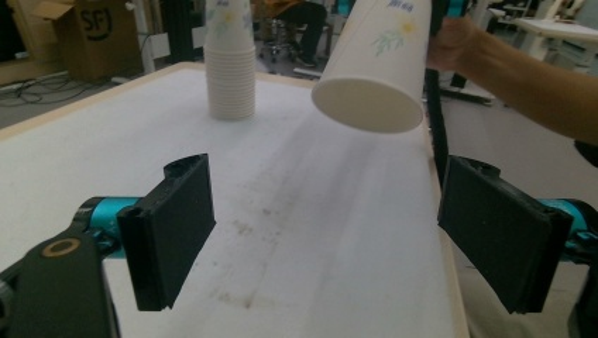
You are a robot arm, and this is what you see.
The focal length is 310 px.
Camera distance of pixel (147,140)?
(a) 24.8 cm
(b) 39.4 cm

(b)

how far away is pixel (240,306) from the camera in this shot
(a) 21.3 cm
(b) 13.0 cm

(a)

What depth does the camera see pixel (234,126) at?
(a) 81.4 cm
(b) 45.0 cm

(b)

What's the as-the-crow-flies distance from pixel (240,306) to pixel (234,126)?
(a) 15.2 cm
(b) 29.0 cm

(b)

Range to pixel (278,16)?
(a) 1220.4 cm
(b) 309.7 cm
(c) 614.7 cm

(b)

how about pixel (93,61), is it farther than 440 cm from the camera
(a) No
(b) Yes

(a)

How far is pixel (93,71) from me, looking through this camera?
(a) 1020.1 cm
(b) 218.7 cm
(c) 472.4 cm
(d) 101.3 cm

(b)

